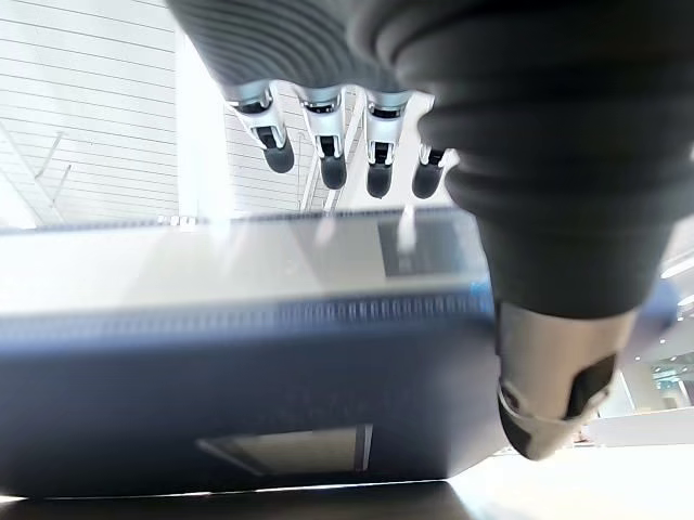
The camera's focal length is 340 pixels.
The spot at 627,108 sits 4.5 cm from the camera.
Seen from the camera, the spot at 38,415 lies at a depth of 10.6 cm.
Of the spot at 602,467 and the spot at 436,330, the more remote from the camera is the spot at 602,467.
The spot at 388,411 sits 12.0 cm from the camera.
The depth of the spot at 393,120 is 15.8 cm.
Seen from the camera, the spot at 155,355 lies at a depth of 8.4 cm.
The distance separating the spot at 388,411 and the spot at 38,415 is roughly 11.2 cm.
